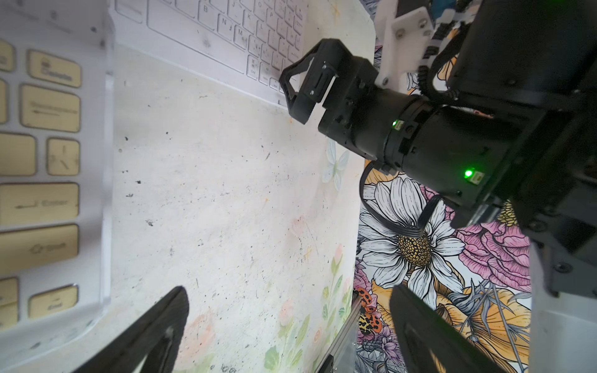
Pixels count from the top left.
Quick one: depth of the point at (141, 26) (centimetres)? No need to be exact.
Approximately 14 cm.
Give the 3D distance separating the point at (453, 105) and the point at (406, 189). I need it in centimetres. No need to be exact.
I'd say 45 cm.
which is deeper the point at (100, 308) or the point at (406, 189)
The point at (406, 189), by depth.
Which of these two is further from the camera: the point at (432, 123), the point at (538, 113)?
Probably the point at (432, 123).
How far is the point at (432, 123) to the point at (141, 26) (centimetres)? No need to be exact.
21 cm or so.
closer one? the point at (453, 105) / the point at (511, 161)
The point at (511, 161) is nearer the lens.
